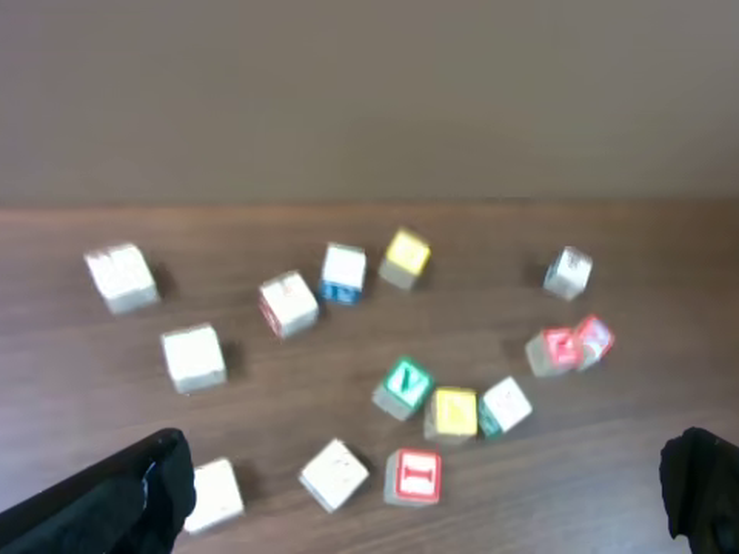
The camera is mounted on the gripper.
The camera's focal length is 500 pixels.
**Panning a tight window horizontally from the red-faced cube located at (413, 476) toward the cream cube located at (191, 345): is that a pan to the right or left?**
Left.

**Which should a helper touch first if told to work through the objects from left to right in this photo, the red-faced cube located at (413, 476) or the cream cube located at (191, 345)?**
The cream cube.

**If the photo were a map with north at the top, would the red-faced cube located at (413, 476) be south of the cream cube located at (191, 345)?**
Yes.

